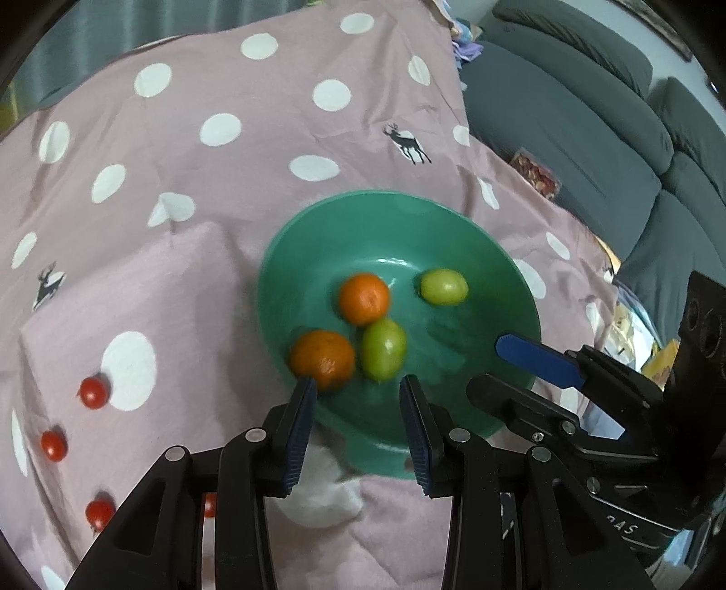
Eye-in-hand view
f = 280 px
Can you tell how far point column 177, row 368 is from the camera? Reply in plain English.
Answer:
The scene depth at point column 177, row 368 is 7.3 inches.
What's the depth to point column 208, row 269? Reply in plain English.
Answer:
In this image, the depth of point column 208, row 269 is roughly 8.4 inches.
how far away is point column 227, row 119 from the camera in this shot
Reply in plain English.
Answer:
In this image, the depth of point column 227, row 119 is roughly 13.3 inches.
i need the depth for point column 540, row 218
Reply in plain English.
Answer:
Seen from the camera, point column 540, row 218 lies at a depth of 18.9 inches.
